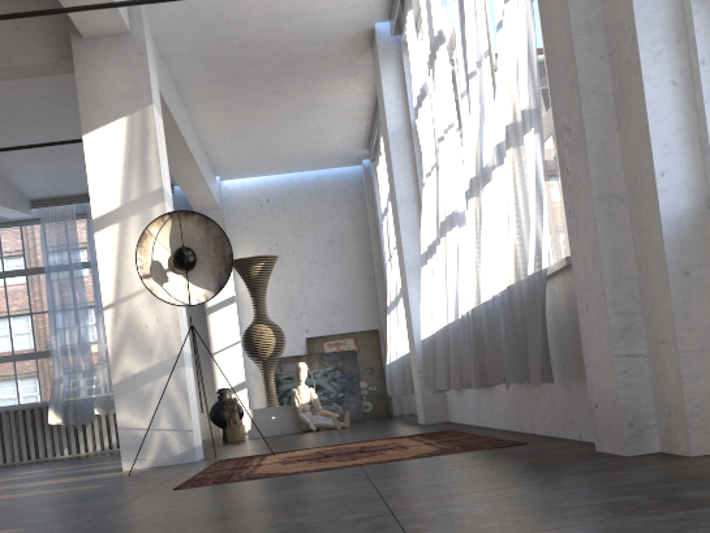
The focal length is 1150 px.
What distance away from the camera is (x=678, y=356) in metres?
3.91

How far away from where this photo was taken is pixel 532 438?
20.6 ft

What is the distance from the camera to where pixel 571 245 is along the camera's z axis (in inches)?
188

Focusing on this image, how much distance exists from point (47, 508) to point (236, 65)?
7.65 metres

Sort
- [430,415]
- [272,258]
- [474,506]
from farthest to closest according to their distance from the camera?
[272,258], [430,415], [474,506]

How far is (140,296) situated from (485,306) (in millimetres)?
3487

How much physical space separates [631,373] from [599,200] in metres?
0.66

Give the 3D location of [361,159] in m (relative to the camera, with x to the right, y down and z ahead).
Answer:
(0.10, -1.63, 17.94)

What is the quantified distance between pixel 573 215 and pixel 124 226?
5379 mm

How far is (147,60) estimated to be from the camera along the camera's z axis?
9.47 m

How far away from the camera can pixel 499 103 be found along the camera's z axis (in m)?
6.33

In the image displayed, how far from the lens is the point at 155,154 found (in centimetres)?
939

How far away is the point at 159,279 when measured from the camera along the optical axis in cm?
881

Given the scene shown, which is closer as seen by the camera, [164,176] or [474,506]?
[474,506]

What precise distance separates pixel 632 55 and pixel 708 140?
1.39 feet

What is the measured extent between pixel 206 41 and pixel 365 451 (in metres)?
5.74

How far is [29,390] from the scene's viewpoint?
17894 mm

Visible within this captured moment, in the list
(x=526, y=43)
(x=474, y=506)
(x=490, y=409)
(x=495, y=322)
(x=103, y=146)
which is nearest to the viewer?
(x=474, y=506)

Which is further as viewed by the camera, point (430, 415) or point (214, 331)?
point (214, 331)

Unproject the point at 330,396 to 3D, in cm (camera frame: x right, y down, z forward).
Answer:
(-38, 202, 1780)

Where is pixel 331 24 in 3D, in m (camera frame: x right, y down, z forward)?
(-0.23, -2.33, 11.44)

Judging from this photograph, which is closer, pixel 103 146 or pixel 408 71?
pixel 103 146

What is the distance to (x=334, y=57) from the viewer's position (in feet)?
41.2
